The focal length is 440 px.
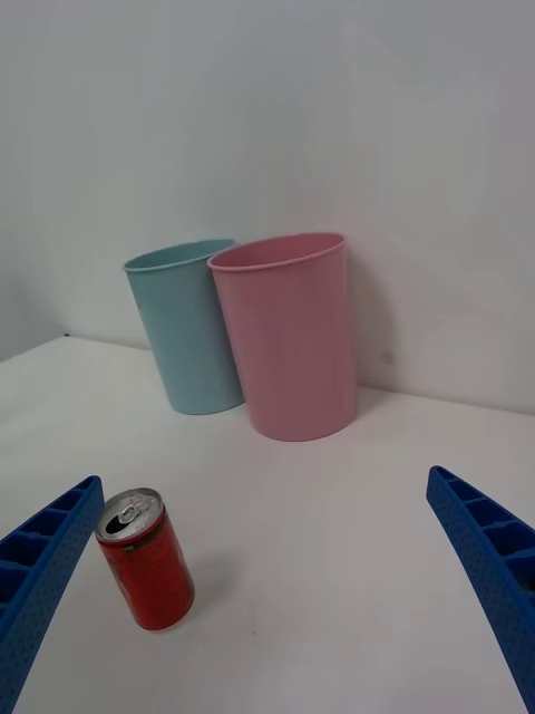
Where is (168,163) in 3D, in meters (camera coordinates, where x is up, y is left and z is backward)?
(0.305, 0.146, -0.675)

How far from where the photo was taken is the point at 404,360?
1.897ft

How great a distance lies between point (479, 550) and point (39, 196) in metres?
1.068

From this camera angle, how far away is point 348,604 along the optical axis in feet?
1.094

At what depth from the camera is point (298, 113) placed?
520 mm

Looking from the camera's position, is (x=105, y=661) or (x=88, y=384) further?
(x=88, y=384)

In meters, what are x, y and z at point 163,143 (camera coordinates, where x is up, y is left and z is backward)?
(0.332, 0.153, -0.667)

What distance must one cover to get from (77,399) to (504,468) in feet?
2.141

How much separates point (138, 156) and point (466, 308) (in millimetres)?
553

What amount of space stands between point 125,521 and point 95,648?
0.114m

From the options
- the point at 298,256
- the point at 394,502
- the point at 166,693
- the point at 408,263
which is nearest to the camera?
the point at 166,693

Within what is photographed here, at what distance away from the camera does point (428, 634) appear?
30.2cm

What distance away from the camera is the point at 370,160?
1.622 feet

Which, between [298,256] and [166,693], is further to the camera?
[298,256]

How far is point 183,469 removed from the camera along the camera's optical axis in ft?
1.732

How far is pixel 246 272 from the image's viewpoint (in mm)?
450

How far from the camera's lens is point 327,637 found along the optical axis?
0.313 meters

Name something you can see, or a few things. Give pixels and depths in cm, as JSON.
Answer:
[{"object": "small red aluminum can", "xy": [144, 560], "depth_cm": 31.0}, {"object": "light blue bin", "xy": [188, 326], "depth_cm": 57.6}, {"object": "pink bin", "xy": [290, 335], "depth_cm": 47.6}]
